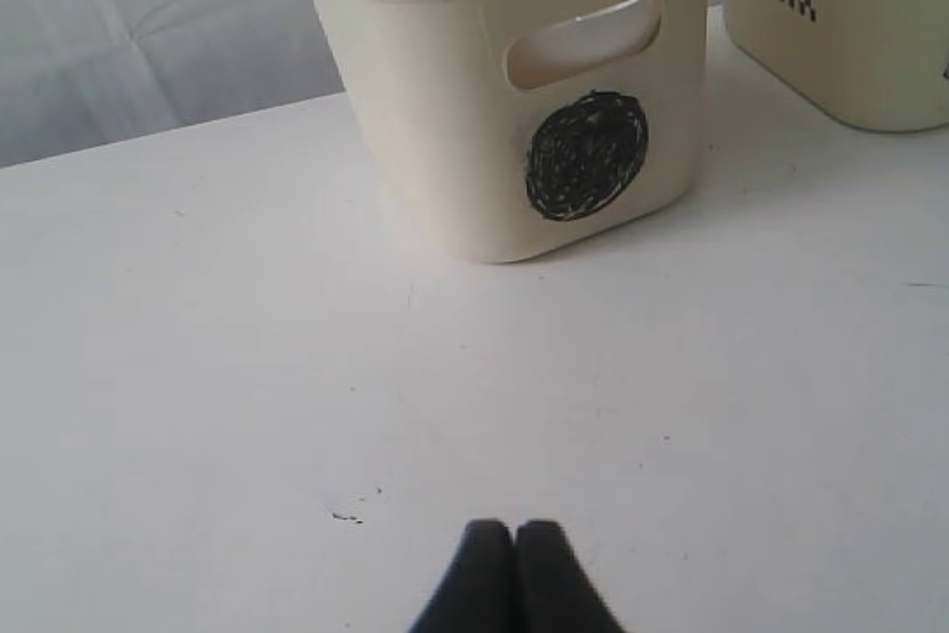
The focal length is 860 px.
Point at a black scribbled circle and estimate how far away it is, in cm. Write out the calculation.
Location: (587, 156)
Endpoints: (527, 189), (646, 123)
Size in pixels = sqrt((646 - 527)^2 + (189 - 123)^2) = 136 px
Actual size: about 6.9 cm
Distance from the camera = focal length * actual size / size in pixels = 860 * 6.9 / 136 = 43.6 cm
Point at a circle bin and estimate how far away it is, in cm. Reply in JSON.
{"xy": [522, 156], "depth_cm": 41.7}
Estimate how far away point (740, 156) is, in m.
0.519
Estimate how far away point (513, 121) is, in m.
0.403
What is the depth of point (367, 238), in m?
0.519
